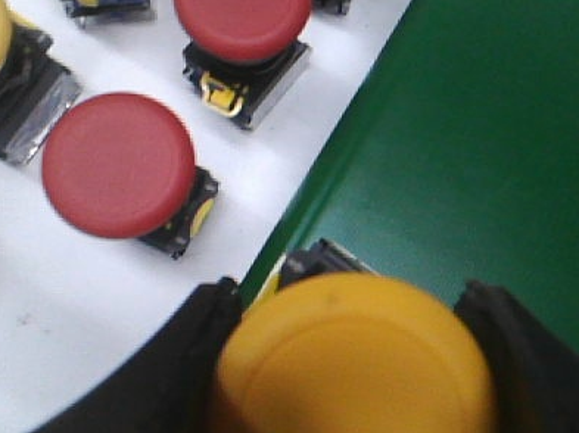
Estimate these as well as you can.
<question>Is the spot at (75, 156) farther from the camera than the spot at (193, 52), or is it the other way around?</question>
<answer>The spot at (193, 52)</answer>
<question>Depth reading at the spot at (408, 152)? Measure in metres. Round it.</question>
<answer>Approximately 0.20 metres</answer>
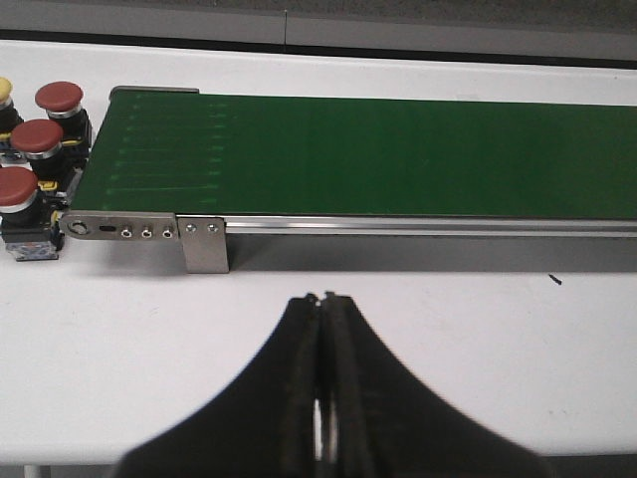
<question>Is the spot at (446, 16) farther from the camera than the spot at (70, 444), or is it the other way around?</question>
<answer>The spot at (446, 16)</answer>
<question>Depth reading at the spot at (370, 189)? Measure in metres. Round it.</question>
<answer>Approximately 0.38 metres</answer>
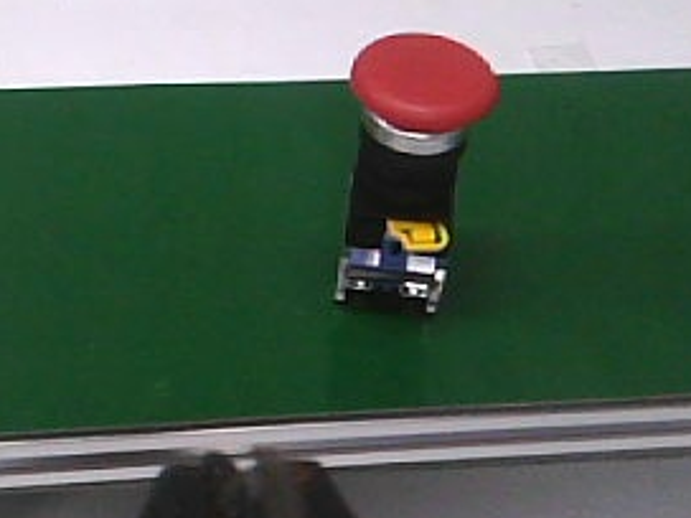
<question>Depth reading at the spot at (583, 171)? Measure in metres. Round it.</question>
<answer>Approximately 0.42 metres</answer>
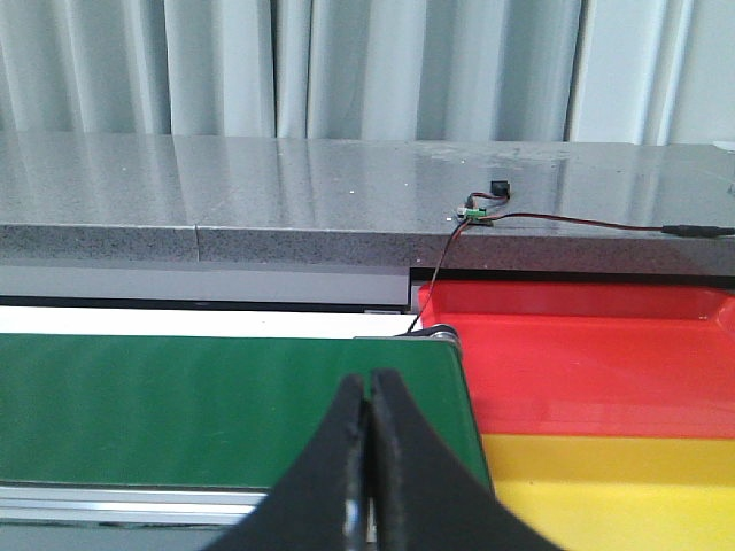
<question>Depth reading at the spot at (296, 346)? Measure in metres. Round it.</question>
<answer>Approximately 0.40 metres</answer>
